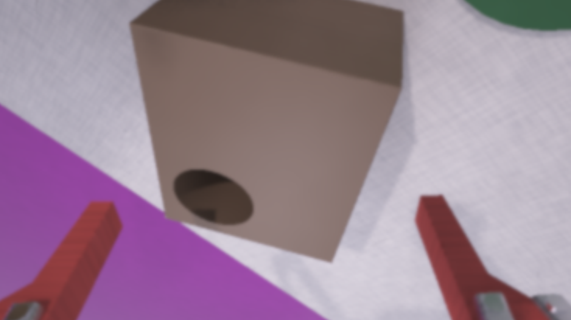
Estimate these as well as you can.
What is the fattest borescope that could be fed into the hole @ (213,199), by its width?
3.9 centimetres

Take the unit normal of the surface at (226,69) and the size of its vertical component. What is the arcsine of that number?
90 deg

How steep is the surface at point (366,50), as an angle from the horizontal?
90 deg

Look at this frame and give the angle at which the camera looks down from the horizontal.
43 deg

